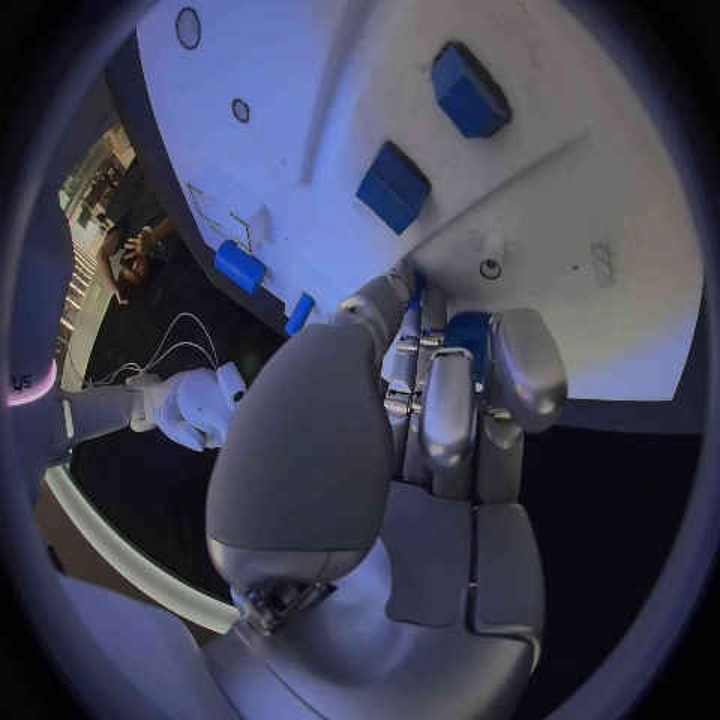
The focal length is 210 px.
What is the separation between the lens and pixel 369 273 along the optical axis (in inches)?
5.52

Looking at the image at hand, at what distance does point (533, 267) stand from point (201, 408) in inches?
14.91

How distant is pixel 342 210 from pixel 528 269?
99 millimetres

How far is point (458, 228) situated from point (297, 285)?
176 mm

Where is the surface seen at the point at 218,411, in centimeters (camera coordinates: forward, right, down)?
(25.9, -21.6, 6.0)

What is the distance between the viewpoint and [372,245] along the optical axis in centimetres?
11.4

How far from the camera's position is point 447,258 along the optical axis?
3.92 inches

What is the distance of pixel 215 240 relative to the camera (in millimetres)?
222

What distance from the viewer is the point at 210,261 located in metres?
0.381

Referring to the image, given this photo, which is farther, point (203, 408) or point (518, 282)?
point (203, 408)

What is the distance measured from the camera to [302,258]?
17.0cm

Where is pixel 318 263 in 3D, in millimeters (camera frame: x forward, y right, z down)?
(163, -37, -66)

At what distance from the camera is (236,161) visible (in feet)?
0.306

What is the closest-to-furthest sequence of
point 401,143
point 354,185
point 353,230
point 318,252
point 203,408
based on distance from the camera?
point 401,143 → point 354,185 → point 353,230 → point 318,252 → point 203,408

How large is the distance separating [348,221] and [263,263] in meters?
0.160

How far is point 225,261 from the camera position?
0.640 ft

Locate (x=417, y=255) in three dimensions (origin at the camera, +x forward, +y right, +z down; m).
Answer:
(0.109, 0.031, -0.049)

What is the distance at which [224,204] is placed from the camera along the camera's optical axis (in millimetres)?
117

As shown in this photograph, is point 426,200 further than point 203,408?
No

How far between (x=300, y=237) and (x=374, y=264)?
0.065 metres

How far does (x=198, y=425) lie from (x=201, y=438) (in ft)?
0.075

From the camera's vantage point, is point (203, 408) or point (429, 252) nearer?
point (429, 252)

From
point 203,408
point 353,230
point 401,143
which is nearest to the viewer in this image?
point 401,143
